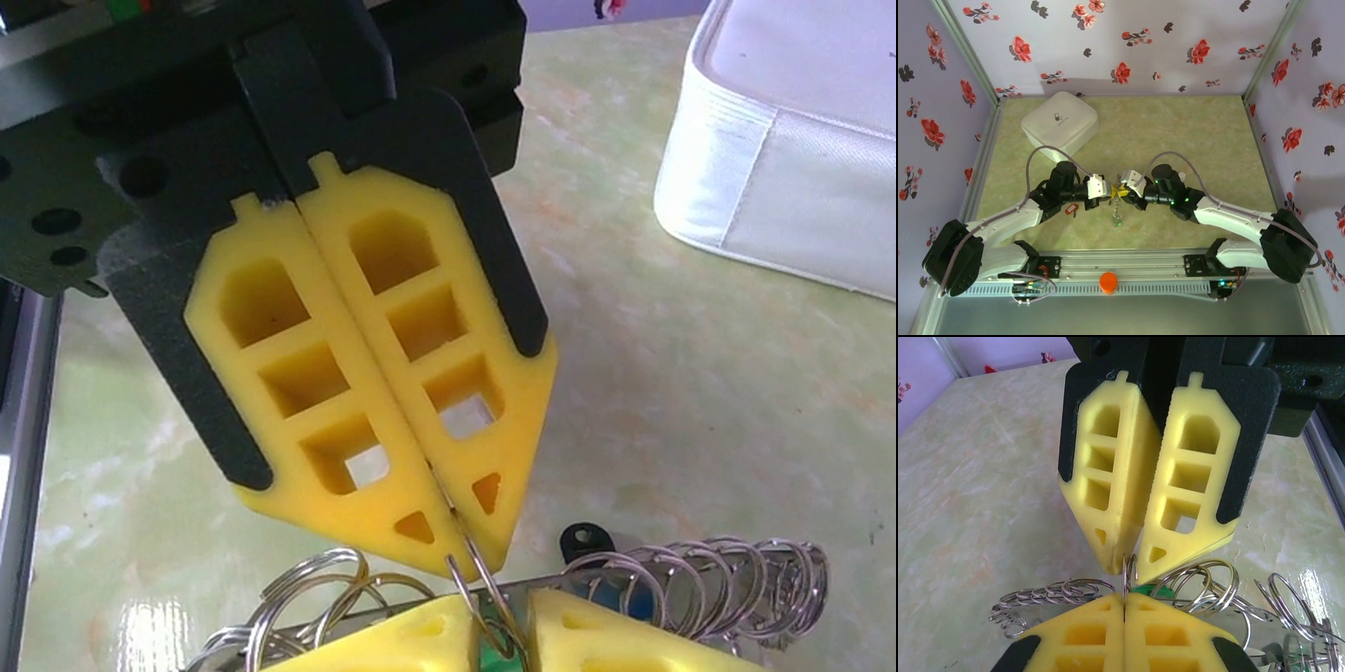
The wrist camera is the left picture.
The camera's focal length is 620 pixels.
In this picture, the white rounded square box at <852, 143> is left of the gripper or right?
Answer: right
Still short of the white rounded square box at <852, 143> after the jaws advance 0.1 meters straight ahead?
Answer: yes
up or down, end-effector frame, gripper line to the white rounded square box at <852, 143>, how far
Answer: up: 0.053 meters
